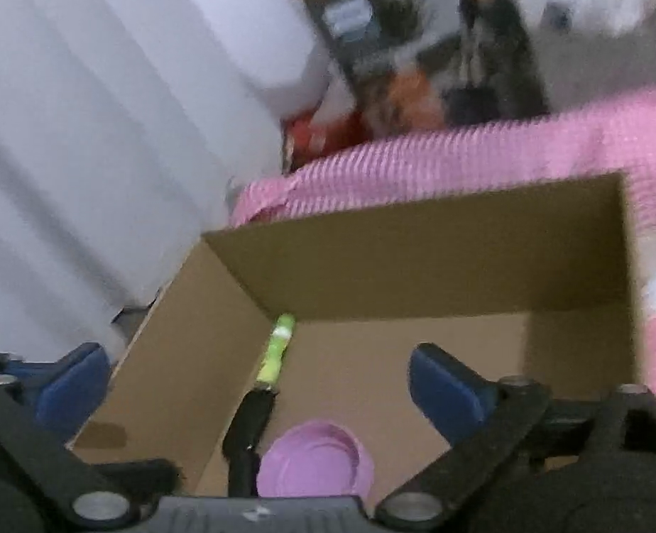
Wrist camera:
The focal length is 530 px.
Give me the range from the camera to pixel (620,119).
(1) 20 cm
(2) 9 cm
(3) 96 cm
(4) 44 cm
4

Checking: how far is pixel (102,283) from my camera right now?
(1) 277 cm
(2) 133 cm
2

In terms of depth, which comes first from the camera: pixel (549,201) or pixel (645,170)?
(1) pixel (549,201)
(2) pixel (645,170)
1

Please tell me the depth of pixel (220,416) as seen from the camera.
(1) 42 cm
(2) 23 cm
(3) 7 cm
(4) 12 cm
1

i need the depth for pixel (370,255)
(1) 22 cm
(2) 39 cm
2

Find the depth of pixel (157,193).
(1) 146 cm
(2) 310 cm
1

